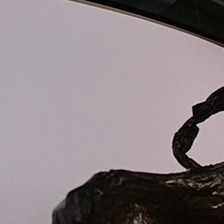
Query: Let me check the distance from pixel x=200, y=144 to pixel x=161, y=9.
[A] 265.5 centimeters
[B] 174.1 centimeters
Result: A
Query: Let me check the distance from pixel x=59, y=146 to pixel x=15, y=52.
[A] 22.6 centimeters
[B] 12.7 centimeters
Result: A
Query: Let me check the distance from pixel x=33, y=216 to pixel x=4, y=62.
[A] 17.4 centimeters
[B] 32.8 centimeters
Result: B
